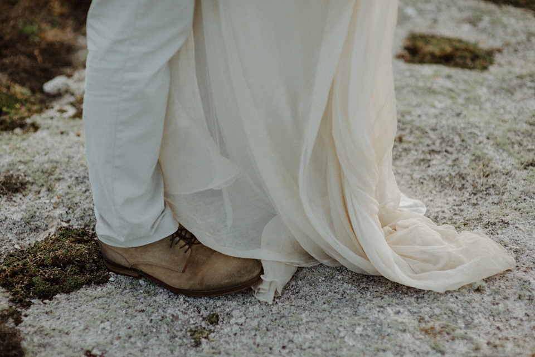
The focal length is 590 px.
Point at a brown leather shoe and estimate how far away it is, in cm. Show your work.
Position in the image: (183, 265)
Endpoints: (102, 253), (259, 277)
Span in the image = sqrt((259 - 102)^2 + (277 - 253)^2) = 159 px
Physical span ≈ 29.0 cm
Depth = focal length * physical span / span in the image = 590 * 29.0 / 159 = 107.6 cm
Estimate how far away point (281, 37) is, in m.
0.951
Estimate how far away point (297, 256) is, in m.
1.101
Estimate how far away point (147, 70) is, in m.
0.929
